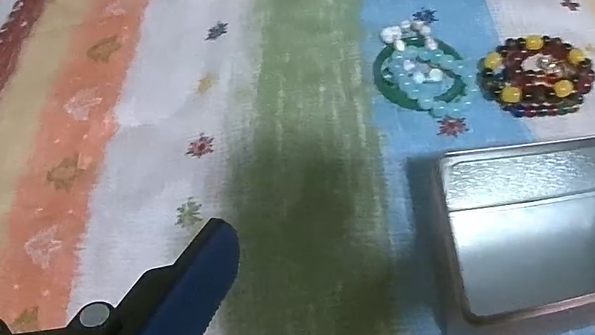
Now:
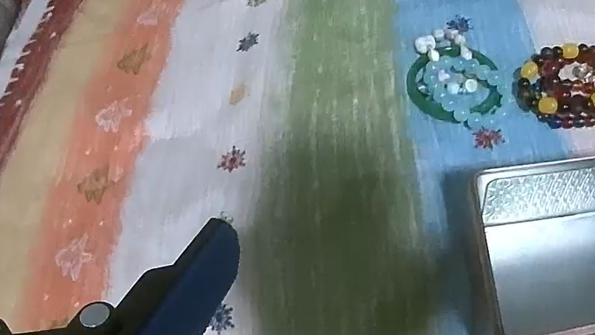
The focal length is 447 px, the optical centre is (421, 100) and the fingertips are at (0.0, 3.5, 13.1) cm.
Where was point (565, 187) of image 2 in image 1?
[528, 172]
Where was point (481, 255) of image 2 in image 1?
[446, 239]
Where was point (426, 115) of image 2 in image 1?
[391, 103]
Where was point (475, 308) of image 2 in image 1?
[441, 291]
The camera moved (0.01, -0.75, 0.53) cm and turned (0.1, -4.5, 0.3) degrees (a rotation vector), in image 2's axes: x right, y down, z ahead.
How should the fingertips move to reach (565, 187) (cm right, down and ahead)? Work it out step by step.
In image 1: (528, 172)
Lens distortion: too large to triangulate
Depth by eye ≈ 24.6 cm
Right of the camera ≈ 8.4 cm
Down from the camera ≈ 5.0 cm
From the fingertips = (right, down, depth) - fingertips = (8.4, 5.0, 24.6) - (0.0, 3.5, 13.1) = (8.4, 1.5, 11.5) cm
If I closed now, would that point be between the fingertips? no
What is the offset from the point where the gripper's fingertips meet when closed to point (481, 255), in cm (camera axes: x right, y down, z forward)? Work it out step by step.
In image 1: (446, 239)
Lens distortion: too large to triangulate
Depth by eye ≈ 19.5 cm
Right of the camera ≈ 2.8 cm
Down from the camera ≈ 7.1 cm
From the fingertips = (right, down, depth) - fingertips = (2.8, 7.1, 19.5) - (0.0, 3.5, 13.1) = (2.8, 3.6, 6.4) cm
If I closed now, would that point be between the fingertips? no
